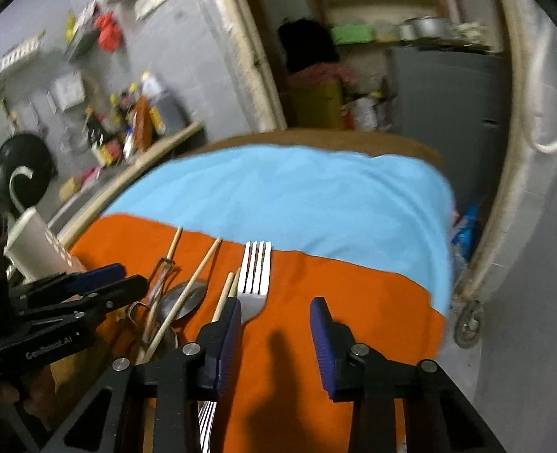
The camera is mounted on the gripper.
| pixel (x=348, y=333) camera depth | 8.8 cm |
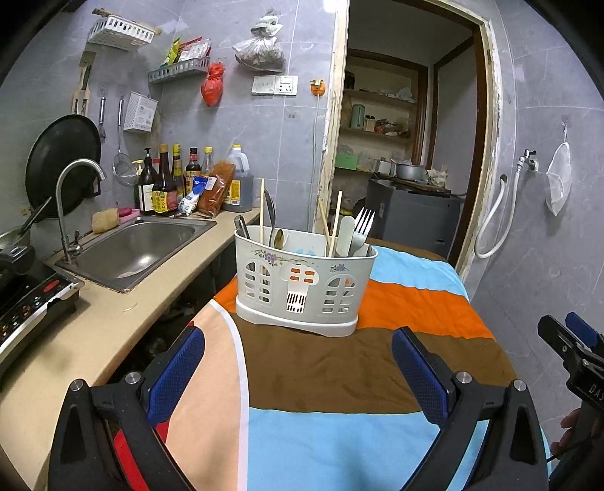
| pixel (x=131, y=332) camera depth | 26.5 cm |
